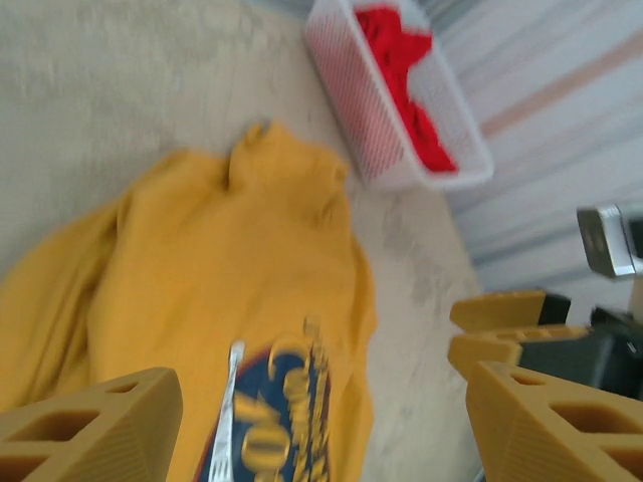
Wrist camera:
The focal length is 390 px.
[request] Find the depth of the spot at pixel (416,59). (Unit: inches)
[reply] Its depth is about 26.8 in.
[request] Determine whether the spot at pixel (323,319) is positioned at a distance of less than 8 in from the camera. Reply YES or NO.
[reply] NO
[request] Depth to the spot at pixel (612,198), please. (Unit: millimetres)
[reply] Maybe 615 mm.
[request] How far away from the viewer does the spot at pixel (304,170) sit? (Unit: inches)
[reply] About 18.1 in.
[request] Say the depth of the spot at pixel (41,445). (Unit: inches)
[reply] The camera is 2.4 in from the spot at pixel (41,445).
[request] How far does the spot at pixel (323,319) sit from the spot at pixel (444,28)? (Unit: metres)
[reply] That's roughly 0.667 m.
